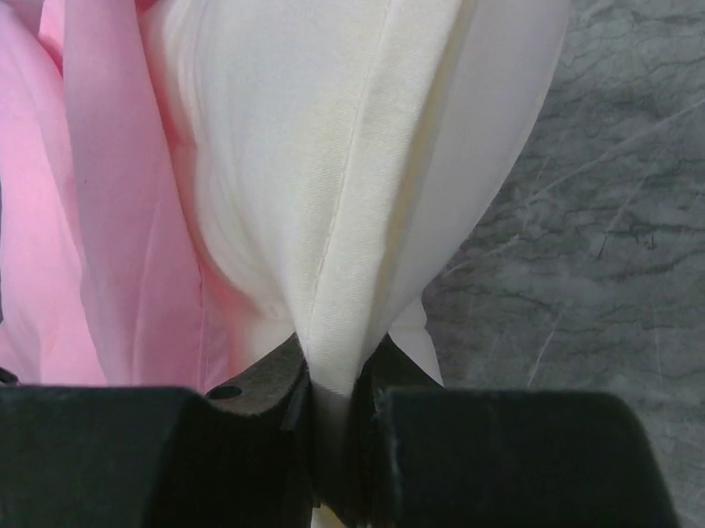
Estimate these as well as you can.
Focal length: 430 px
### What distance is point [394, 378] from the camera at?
That's 83 millimeters.

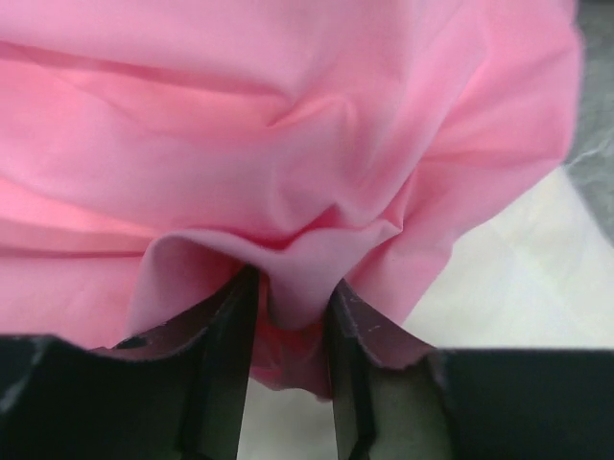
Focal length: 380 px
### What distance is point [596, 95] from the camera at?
That's 356 millimeters.

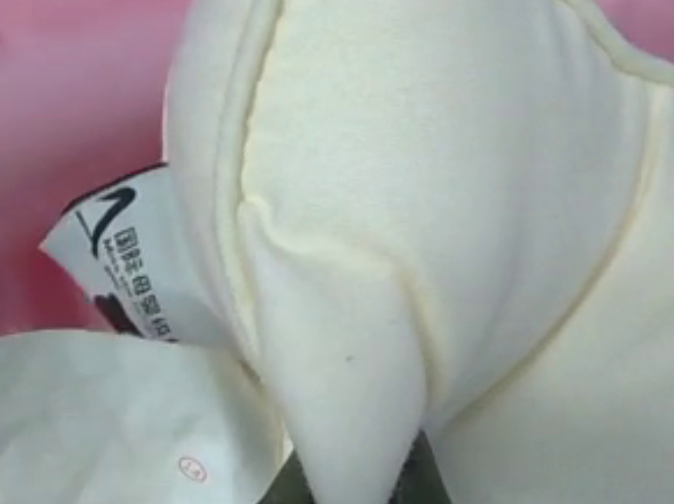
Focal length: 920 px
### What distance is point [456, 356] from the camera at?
That's 131 millimeters.

